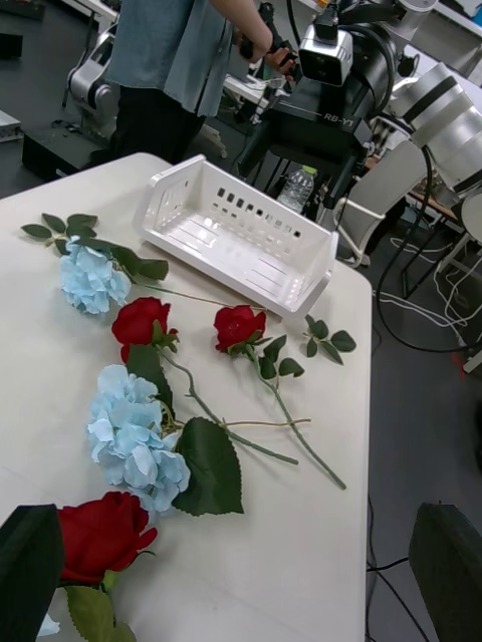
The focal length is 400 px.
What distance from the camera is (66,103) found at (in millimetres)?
3092

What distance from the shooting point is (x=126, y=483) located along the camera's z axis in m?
0.412

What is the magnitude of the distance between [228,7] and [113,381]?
3.857 feet

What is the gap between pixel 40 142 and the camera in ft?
6.881

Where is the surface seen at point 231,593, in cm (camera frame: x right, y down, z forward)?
(-0.7, 26.5, 37.9)

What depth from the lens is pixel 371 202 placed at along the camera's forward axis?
1929mm

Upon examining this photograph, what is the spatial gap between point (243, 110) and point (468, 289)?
105.21 inches

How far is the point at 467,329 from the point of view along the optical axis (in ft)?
9.652

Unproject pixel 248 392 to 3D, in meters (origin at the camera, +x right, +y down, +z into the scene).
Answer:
(0.014, 0.106, 0.586)

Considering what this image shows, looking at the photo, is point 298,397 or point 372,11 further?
point 298,397

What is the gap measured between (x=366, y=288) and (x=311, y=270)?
0.260 m

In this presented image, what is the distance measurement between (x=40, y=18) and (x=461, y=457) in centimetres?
607.6

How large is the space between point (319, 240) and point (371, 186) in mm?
1296

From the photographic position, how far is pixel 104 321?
0.568 m

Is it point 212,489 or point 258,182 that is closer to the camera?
point 212,489

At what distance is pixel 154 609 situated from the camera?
0.344 metres

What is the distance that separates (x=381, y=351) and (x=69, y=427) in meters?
2.117

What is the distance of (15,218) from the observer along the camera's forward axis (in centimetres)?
65.1

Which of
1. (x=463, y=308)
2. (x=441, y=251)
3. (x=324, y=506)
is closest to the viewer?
(x=324, y=506)

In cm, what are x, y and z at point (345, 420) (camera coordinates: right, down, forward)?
(17.1, 16.0, 63.0)

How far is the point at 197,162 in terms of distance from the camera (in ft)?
2.792

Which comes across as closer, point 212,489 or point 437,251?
point 212,489

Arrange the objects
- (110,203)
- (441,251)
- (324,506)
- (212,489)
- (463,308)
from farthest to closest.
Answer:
(441,251) > (463,308) > (110,203) > (324,506) > (212,489)
